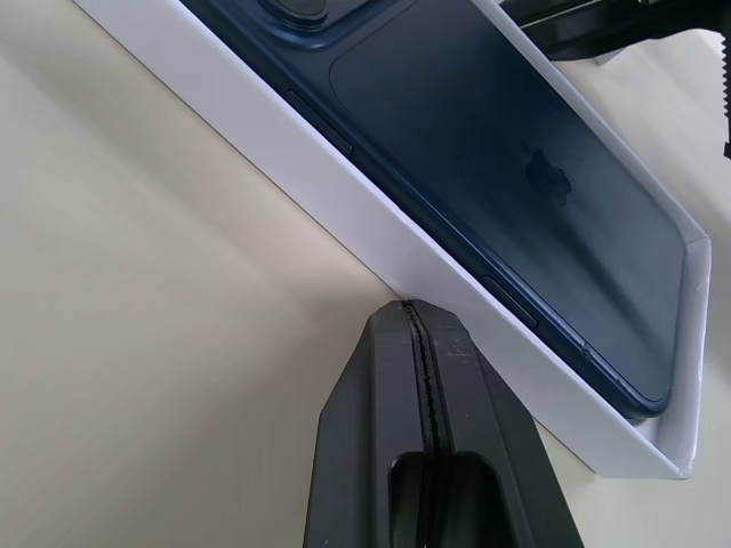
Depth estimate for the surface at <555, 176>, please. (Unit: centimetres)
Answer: Depth: 12.2 cm.
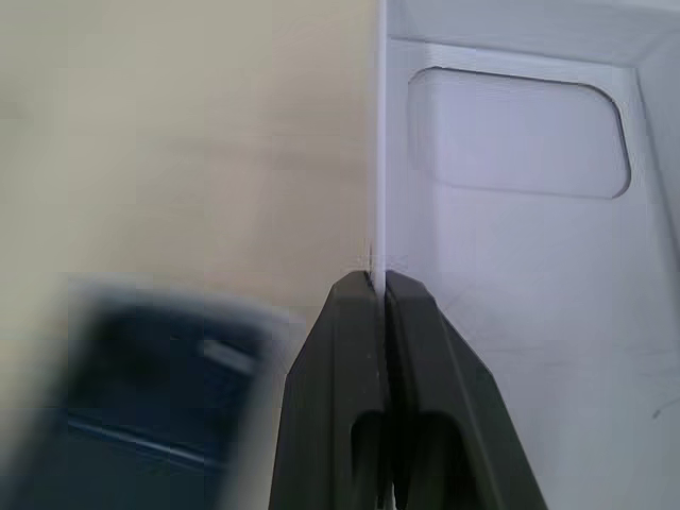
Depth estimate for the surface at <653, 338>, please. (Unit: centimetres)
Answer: Depth: 12.6 cm.
